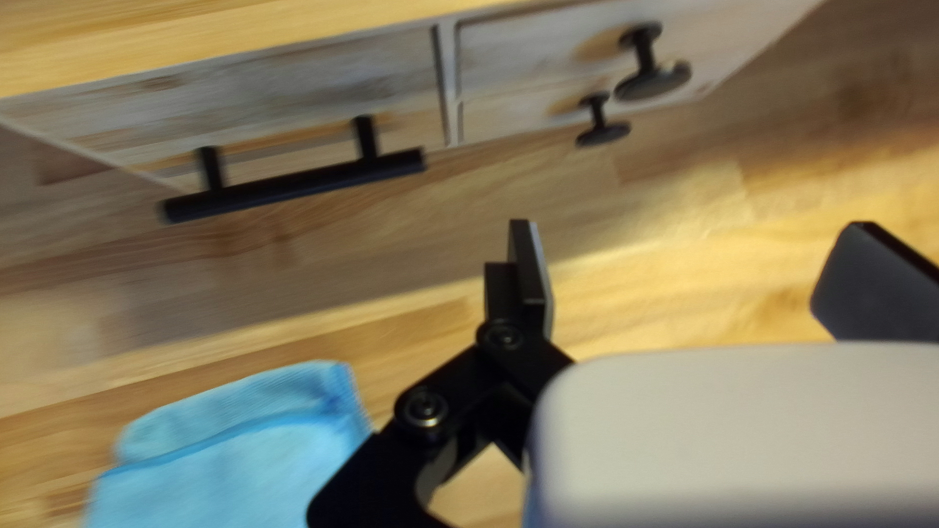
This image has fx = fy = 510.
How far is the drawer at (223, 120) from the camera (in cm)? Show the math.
Actual span ≈ 15.7 cm
Edges: (67, 147), (437, 84)
Apparent span = √((437 − 67)² + (147 − 84)²) = 375 px
Depth = focal length × actual span ÷ apparent span = 510 × 15.7 ÷ 375 = 21.4 cm
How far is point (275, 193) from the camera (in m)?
0.24
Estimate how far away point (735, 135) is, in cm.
33.7
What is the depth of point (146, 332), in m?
0.33
